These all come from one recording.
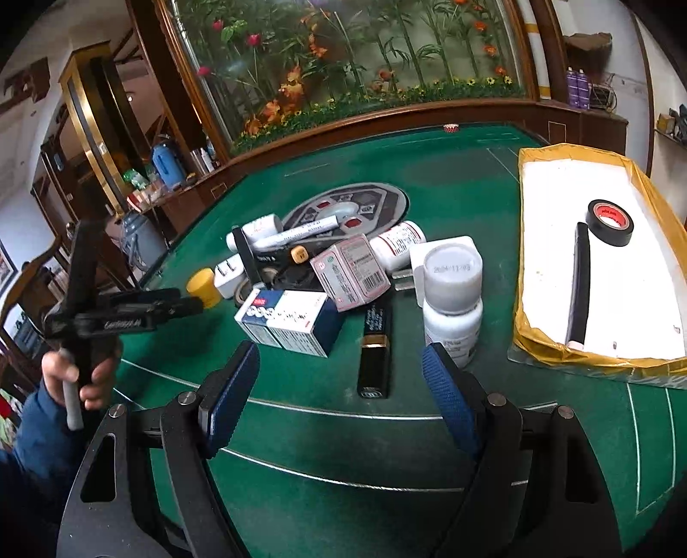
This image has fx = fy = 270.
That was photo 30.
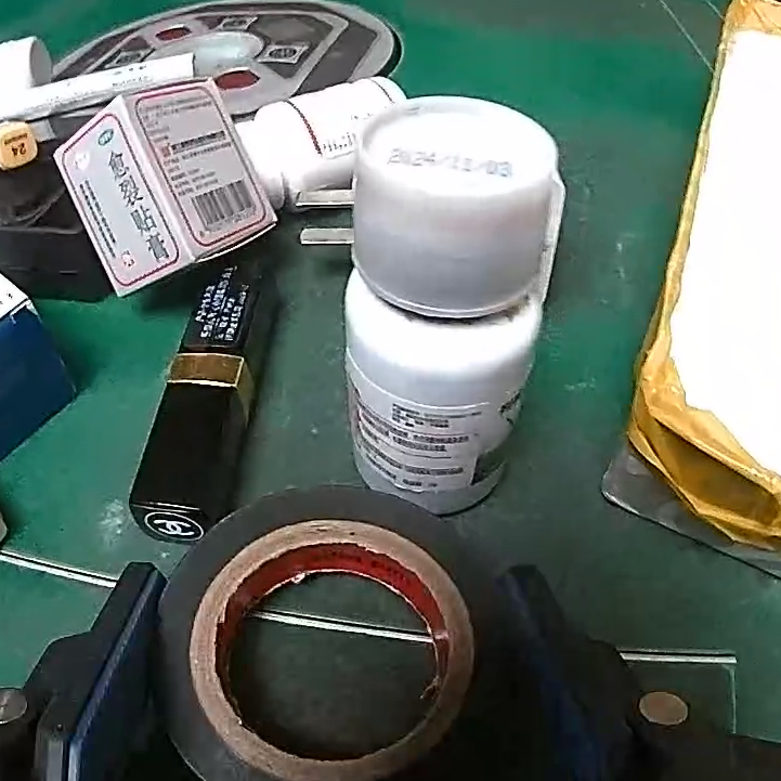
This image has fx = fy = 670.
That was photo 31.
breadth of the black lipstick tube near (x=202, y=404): 2.1 cm
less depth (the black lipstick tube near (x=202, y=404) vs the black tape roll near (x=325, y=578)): The black tape roll
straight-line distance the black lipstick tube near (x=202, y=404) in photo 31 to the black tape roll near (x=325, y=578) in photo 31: 4.8 cm
